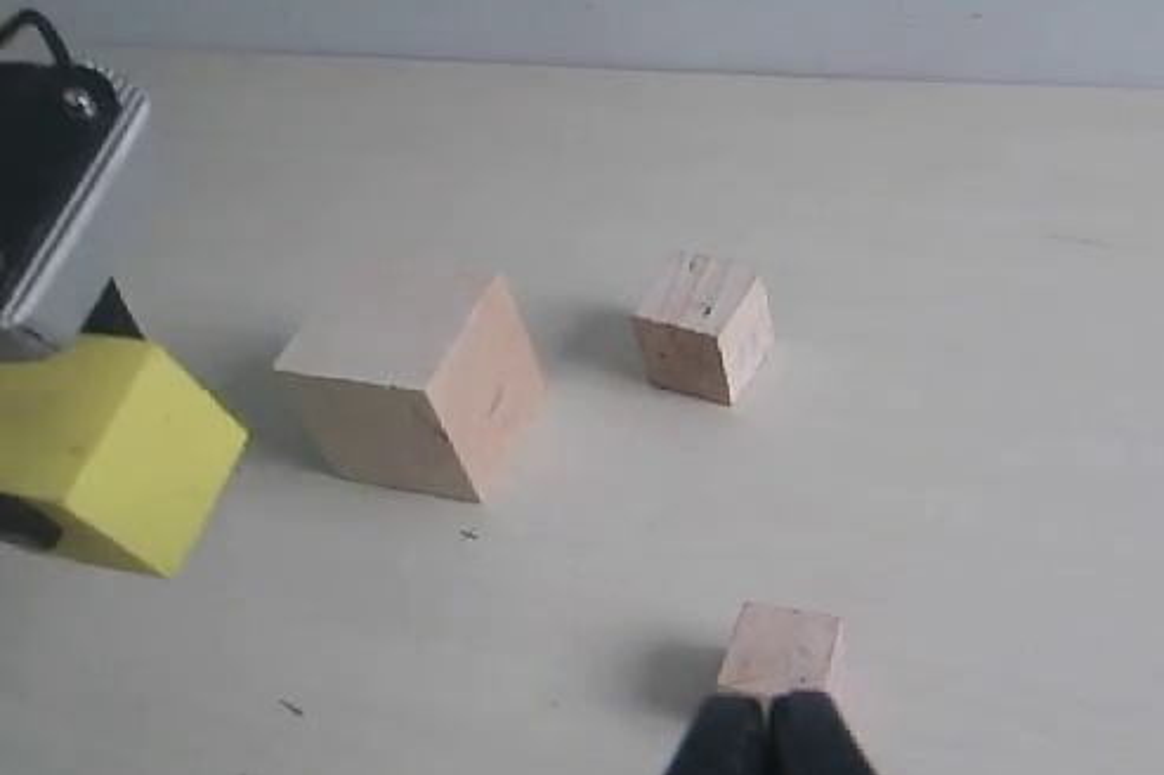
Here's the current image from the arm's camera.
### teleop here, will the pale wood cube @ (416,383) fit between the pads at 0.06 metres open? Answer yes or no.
No.

